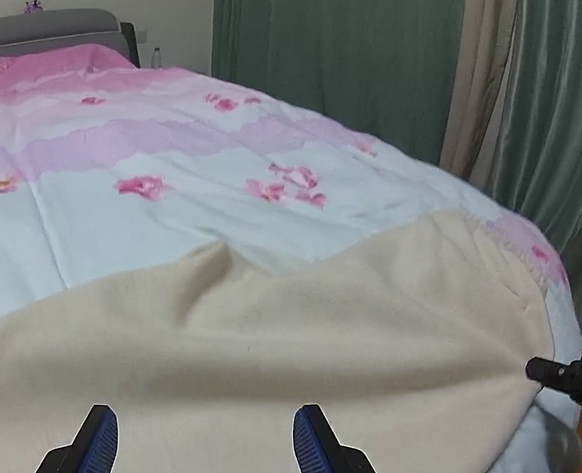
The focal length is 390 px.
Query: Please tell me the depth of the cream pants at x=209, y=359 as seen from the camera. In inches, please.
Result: Around 7.8 inches.
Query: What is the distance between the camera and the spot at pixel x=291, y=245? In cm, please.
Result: 34.2 centimeters or so.
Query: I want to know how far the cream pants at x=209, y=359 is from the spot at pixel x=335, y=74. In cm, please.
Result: Somewhere around 164.4 centimeters.
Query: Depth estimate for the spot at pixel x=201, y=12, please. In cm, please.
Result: Somewhere near 209.6 centimeters.
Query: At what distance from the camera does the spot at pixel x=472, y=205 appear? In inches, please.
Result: That's 20.2 inches.
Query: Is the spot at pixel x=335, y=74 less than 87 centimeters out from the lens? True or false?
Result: False
